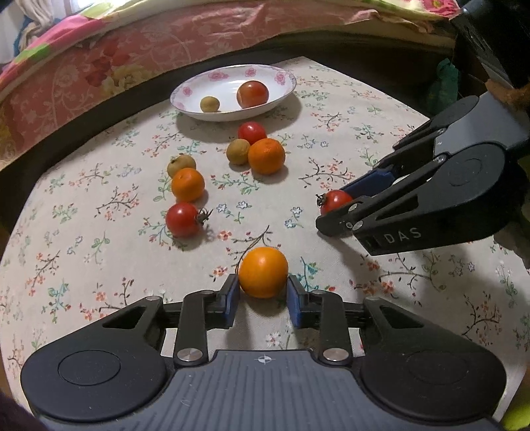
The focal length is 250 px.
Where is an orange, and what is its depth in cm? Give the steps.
Location: (263, 277)
Opposite edges: (263, 246), (263, 298)
Size in pixels = 298 - 246 = 52 px
Actual size ≈ 3.0 cm
Depth = focal length * actual size / size in pixels = 250 * 3.0 / 52 = 14.4 cm
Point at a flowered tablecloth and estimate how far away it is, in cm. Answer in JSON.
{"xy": [380, 109], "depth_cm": 30.2}
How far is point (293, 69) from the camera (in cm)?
39.9
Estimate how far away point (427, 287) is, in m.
0.152
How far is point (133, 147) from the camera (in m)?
0.281
